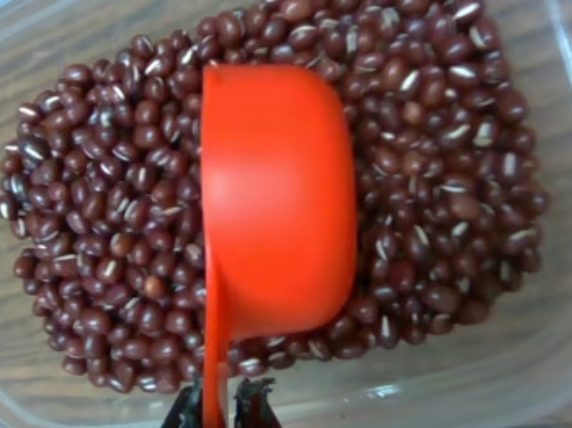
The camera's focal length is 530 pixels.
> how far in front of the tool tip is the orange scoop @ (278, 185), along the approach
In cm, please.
1.8 centimeters
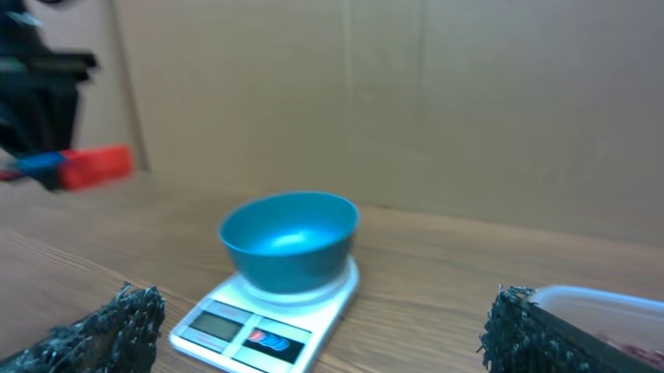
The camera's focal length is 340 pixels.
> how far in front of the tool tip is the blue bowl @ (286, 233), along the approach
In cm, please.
33.7 centimeters
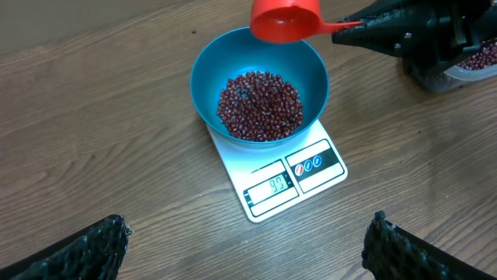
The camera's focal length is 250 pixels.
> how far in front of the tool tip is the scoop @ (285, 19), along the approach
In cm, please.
18.4 centimeters
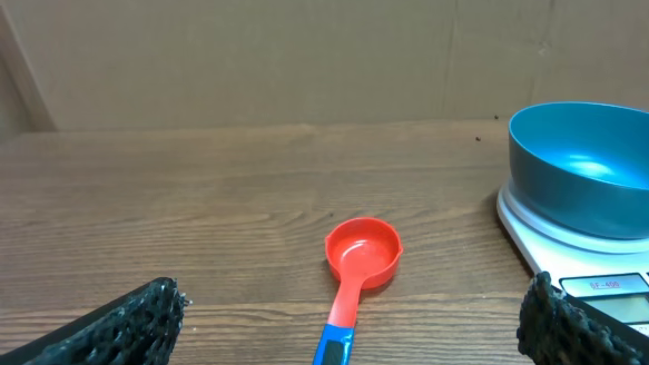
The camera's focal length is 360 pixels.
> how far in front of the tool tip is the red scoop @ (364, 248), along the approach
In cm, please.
19.1 centimeters
